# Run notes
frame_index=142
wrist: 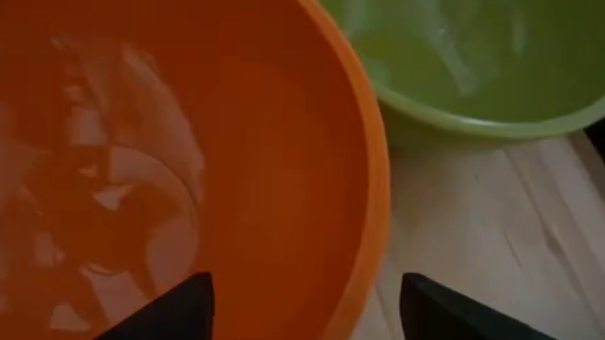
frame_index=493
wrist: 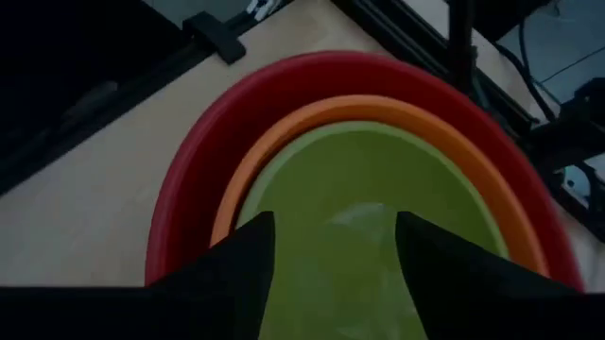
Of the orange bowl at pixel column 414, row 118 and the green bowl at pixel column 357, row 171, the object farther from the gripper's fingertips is the orange bowl.
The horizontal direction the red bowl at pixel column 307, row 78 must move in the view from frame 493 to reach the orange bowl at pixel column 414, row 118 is right.
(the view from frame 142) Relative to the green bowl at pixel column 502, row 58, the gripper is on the left.
